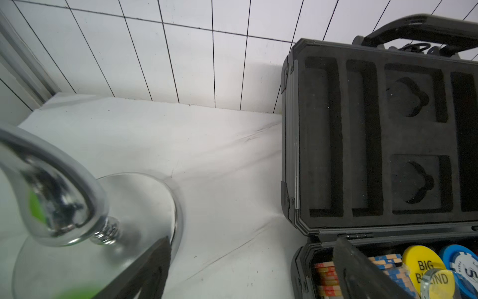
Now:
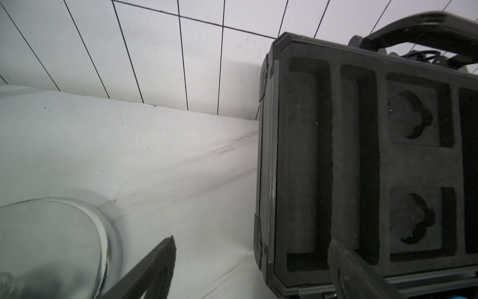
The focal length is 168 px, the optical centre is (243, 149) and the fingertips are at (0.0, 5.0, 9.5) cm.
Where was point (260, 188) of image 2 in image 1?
[285, 160]
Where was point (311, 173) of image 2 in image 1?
[326, 146]
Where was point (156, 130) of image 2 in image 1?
[193, 124]
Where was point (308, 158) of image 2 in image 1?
[322, 135]
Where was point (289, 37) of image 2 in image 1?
[305, 42]
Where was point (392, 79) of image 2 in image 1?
[390, 69]
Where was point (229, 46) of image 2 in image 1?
[252, 51]
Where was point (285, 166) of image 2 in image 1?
[304, 140]
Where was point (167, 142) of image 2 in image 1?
[203, 133]
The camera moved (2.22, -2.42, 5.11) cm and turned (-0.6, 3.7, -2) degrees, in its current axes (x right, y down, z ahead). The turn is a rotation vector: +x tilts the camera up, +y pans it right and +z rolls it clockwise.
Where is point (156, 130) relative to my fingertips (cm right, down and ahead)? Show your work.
In image 1: (193, 124)
Lens distortion: small
With the camera's turn undone = (193, 124) rotated by (0.6, -3.7, 2) degrees = (182, 120)
Disparity in x = 182 − 156 = 26 px
Pixels from centre = 182 − 243 = -61 px
Depth = (focal length × move right − pixels from centre × move ahead) ÷ disparity = (168 × 2.22 − (-61) × 5.11) ÷ 26 = (372.96 − (-311.71)) ÷ 26 = 684.67 ÷ 26 = 26.3 cm
Right of the camera = (x − centre x) × depth ÷ focal length = (156 − 243) × 26.3 ÷ 168 = -13.6 cm
Down from the camera = (y − centre y) × depth ÷ focal length = (130 − 149) × 26.3 ÷ 168 = -3.0 cm
Offset = (right, down, depth) − fingertips = (-13.6, -3.0, 26.3) − (0.0, 5.0, 9.5) = (-13.6, -8.0, 16.8) cm
Between the fingers? no
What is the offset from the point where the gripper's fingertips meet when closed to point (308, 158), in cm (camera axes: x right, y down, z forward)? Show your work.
In image 1: (322, 135)
Lens distortion: small, but non-square pixels can throw off triangulation
Estimated depth ≈ 17.2 cm
Right of the camera = (x − centre x) × depth ÷ focal length = (308 − 243) × 17.2 ÷ 168 = 6.7 cm
Down from the camera = (y − centre y) × depth ÷ focal length = (158 − 149) × 17.2 ÷ 168 = 0.9 cm
Offset = (right, down, depth) − fingertips = (6.7, 0.9, 17.2) − (0.0, 5.0, 9.5) = (6.7, -4.1, 7.7) cm
Between the fingers? no
